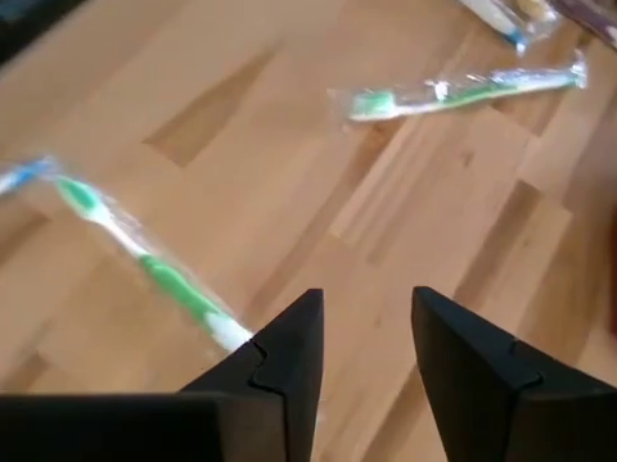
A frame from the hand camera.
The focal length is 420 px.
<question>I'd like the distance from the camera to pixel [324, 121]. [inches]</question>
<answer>11.0 inches.</answer>
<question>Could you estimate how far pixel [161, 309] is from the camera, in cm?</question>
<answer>23.5 centimetres.</answer>
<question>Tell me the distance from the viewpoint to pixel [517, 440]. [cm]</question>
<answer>5.6 centimetres.</answer>
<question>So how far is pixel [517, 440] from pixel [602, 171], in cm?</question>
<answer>30.4 centimetres.</answer>
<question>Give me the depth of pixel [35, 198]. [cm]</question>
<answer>24.8 centimetres.</answer>
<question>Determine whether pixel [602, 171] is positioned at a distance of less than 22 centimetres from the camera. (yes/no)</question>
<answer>No.</answer>
